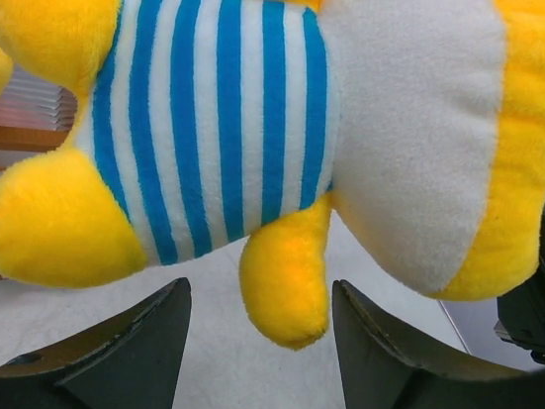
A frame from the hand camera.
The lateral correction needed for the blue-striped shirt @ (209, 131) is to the left.
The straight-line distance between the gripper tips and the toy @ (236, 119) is 7 cm.
